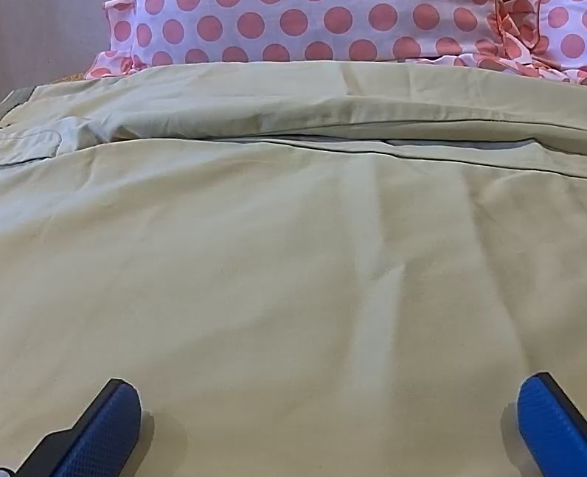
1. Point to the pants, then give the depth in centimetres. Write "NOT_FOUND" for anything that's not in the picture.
<301, 246>, 17.6 cm
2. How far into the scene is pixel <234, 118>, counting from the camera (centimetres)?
About 25.7 cm.
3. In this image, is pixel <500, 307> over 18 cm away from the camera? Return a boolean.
False
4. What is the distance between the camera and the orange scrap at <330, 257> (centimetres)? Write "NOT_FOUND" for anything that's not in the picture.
NOT_FOUND
